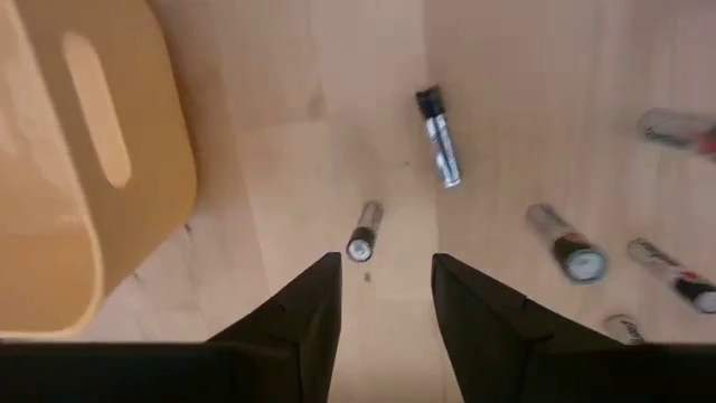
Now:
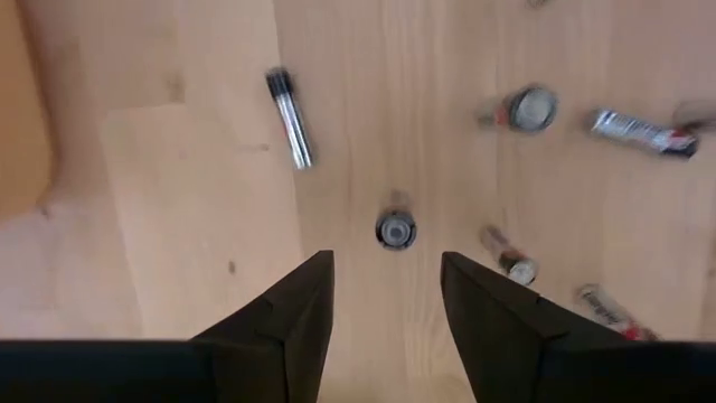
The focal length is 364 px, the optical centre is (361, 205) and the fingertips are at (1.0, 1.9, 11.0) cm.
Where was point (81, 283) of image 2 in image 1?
[221, 289]
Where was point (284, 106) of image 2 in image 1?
[436, 126]
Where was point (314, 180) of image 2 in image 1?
[459, 197]
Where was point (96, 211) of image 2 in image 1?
[235, 222]
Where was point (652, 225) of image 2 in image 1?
out of view
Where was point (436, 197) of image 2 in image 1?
[586, 211]
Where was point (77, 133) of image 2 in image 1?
[216, 149]
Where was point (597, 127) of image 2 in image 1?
out of view
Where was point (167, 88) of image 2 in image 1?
[306, 107]
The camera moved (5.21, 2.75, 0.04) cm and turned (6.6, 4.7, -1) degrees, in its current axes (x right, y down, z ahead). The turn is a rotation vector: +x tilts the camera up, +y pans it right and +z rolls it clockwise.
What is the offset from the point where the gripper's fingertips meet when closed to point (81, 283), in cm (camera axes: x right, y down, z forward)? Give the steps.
In image 1: (221, 289)
Lens distortion: small
Without the rotation = (221, 289) rotated by (-6.6, -4.7, 1) degrees = (178, 336)
Parallax in x = 178 − 81 = 97 px
Pixels from centre = 178 − 361 = -183 px
Depth = (focal length × move right − pixels from centre × move ahead) ÷ parallax = (364 × 5.21 − (-183) × 0.04) ÷ 97 = (1896.44 − (-7.32)) ÷ 97 = 1903.76 ÷ 97 = 19.6 cm
Right of the camera ≈ -15.3 cm
Down from the camera ≈ 4.3 cm
Offset = (right, down, depth) − fingertips = (-15.3, 4.3, 19.6) − (1.0, 1.9, 11.0) = (-16.3, 2.4, 8.6) cm
If I closed now, would that point be between the fingertips? no
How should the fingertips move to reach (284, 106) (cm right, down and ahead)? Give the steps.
In image 1: (436, 126)
Lens distortion: small
Without the rotation = (436, 126) rotated by (-6.6, -4.7, 1) degrees = (405, 171)
Parallax in x = 405 − 284 = 121 px
Pixels from centre = 405 − 361 = 44 px
Depth = (focal length × move right − pixels from centre × move ahead) ÷ parallax = (364 × 5.21 − 44 × 0.04) ÷ 121 = (1896.44 − 1.76) ÷ 121 = 1894.68 ÷ 121 = 15.7 cm
Right of the camera = (x − centre x) × depth ÷ focal length = (284 − 361) × 15.7 ÷ 364 = -3.3 cm
Down from the camera = (y − centre y) × depth ÷ focal length = (106 − 205) × 15.7 ÷ 364 = -4.3 cm
Offset = (right, down, depth) − fingertips = (-3.3, -4.3, 15.7) − (1.0, 1.9, 11.0) = (-4.3, -6.2, 4.7) cm
If I closed now, would that point be between the fingertips? no
